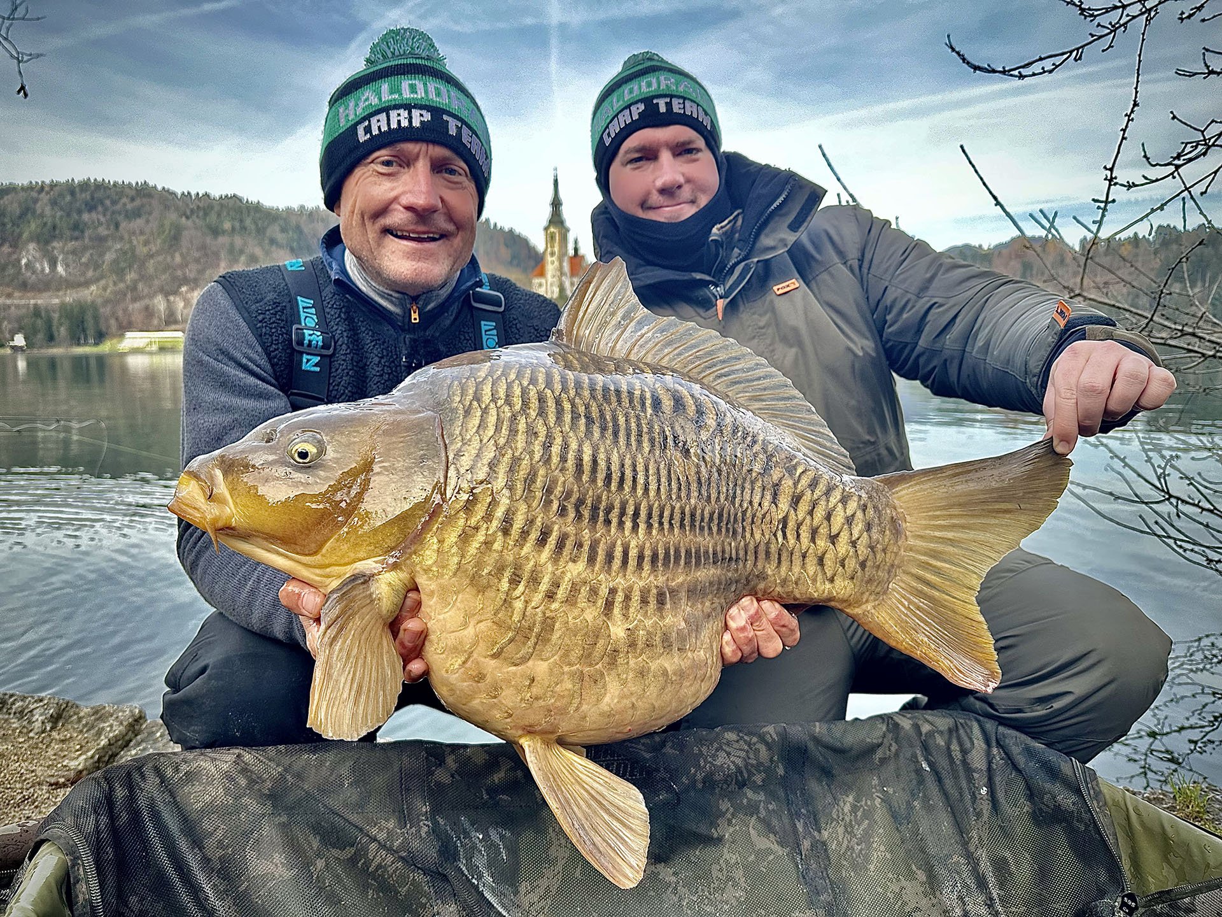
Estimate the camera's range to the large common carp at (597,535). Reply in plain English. It's about 0.830 meters away.
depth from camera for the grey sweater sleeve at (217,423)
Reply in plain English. Looks like 1.158 meters.
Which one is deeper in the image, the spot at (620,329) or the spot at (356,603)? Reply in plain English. The spot at (620,329) is the farther one.
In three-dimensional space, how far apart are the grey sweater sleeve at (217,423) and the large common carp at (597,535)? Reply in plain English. approx 0.605 meters
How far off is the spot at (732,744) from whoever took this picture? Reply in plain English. About 1.061 meters from the camera.
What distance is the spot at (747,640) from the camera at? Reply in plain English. 0.964 meters or so.
